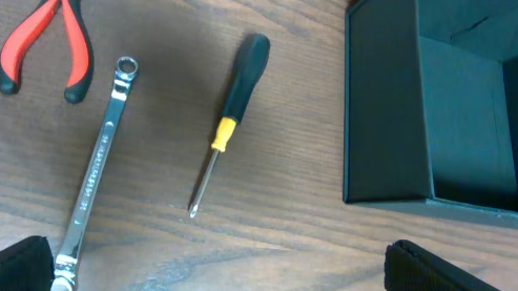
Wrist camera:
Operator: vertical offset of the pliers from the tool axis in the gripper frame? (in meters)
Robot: 0.039 meters up
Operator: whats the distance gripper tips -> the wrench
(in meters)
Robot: Roughly 0.153 meters
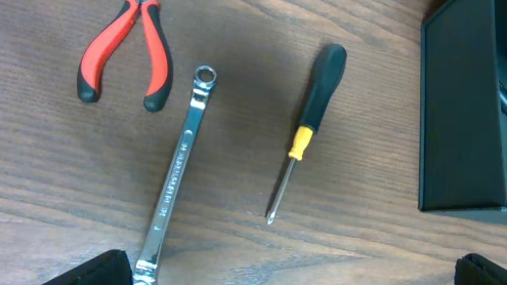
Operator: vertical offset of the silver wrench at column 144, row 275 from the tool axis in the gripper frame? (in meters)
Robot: 0.084 meters down
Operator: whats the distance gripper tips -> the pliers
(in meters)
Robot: Roughly 0.206 meters
